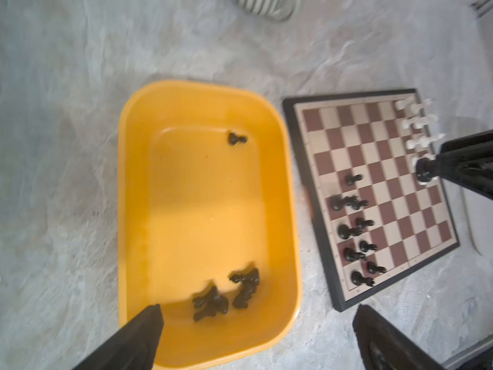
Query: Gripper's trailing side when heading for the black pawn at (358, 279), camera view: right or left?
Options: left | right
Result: left
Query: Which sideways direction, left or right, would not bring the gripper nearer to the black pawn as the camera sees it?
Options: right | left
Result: left
